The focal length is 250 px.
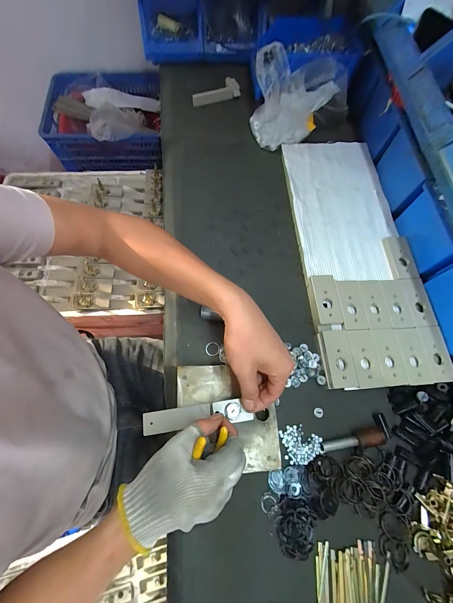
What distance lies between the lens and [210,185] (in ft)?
1.97

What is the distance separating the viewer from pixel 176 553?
33.8 centimetres

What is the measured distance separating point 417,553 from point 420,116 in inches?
25.31

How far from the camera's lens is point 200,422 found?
0.31m

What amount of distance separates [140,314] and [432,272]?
64.5 cm

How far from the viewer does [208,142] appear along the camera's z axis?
0.62 metres

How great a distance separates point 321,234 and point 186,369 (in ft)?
1.21

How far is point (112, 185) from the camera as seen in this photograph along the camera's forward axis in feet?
2.66

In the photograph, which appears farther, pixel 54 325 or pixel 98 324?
pixel 98 324

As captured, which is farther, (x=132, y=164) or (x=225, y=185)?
(x=132, y=164)

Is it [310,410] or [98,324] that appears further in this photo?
[98,324]

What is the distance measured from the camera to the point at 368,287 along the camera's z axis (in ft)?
1.55

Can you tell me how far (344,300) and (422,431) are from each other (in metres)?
0.23

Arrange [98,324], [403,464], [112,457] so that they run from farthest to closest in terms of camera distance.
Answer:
[98,324], [112,457], [403,464]

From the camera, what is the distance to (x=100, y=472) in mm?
452

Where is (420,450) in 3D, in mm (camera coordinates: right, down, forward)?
(297, 228, 389)

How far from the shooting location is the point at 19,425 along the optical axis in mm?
260

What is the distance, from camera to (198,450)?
0.28 metres

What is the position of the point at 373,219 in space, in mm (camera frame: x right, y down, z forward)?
(313, -174, 541)

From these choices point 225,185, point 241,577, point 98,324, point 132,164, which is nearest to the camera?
point 241,577

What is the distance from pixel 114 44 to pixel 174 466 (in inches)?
47.88

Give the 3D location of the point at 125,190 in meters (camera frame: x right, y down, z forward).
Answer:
(-0.325, -0.359, 0.818)

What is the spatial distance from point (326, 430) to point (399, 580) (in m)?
0.19
